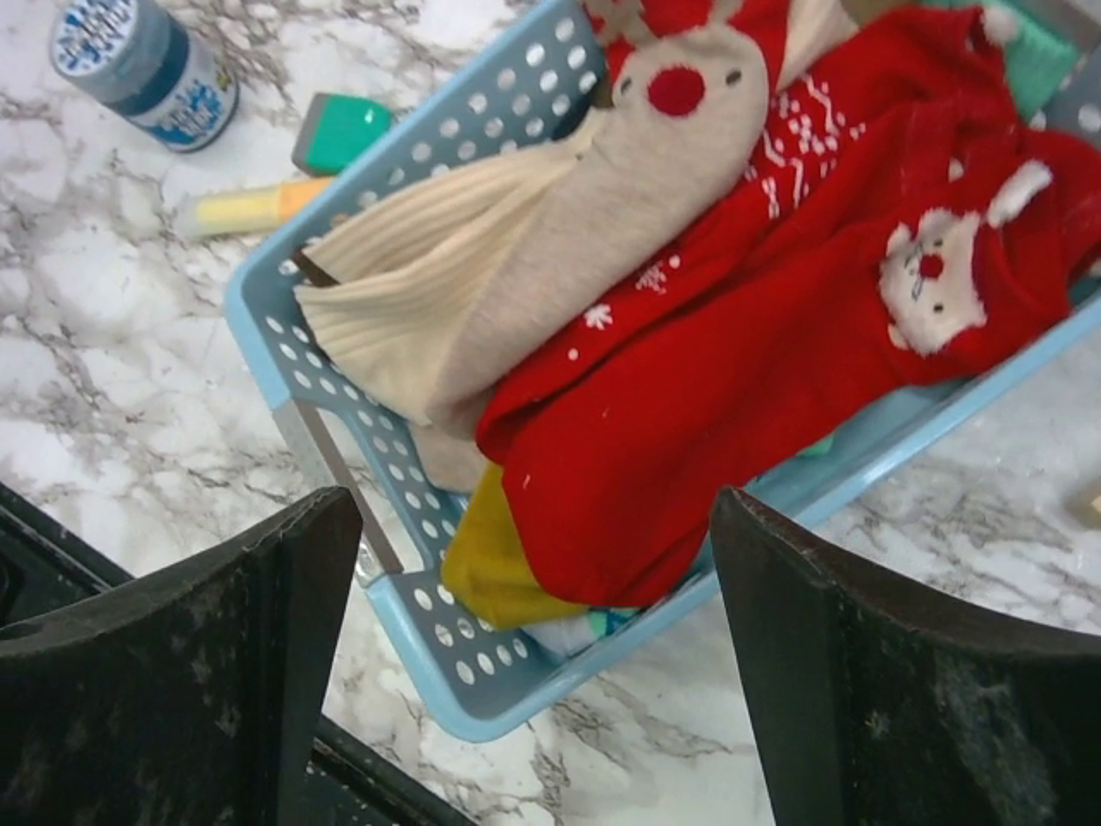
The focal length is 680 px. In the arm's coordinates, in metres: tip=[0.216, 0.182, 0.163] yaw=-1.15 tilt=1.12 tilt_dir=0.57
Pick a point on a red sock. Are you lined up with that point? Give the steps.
Red sock: at (744, 379)
Going straight down, the gripper lands at: (628, 533)
Gap right in the picture ~ 0.044 m
Gap up in the picture ~ 0.050 m
Picture right, in the arm's axes = (cos(yaw), sin(yaw)) = (cos(-1.15), sin(-1.15)) = (0.408, -0.913)
Picture up, in the arm's axes = (-sin(yaw), cos(yaw)) = (0.913, 0.408)
Move = gap right * picture right + gap up * picture up = 0.044 * (0.408, -0.913) + 0.050 * (0.913, 0.408) = (0.064, -0.020) m
Goal = tip + move = (0.216, 0.182) + (0.064, -0.020) = (0.280, 0.162) m
Distance to move = sqrt(0.064**2 + (-0.020)**2) = 0.067 m
Lined up (within 0.02 m)? 0.067 >= 0.02, so no
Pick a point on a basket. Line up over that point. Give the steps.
Basket: at (484, 680)
Going straight down, the gripper lands at: (628, 533)
Gap right in the picture ~ -0.050 m
Gap up in the picture ~ -0.051 m
Picture right, in the arm's axes = (cos(yaw), sin(yaw)) = (cos(-1.15), sin(-1.15)) = (0.408, -0.913)
Picture up, in the arm's axes = (-sin(yaw), cos(yaw)) = (0.913, 0.408)
Move = gap right * picture right + gap up * picture up = -0.050 * (0.408, -0.913) + (-0.051) * (0.913, 0.408) = (-0.067, 0.025) m
Goal = tip + move = (0.216, 0.182) + (-0.067, 0.025) = (0.149, 0.207) m
Distance to move = sqrt((-0.067)**2 + 0.025**2) = 0.072 m
Lined up already (within 0.02 m)? 0.072 >= 0.02, so no
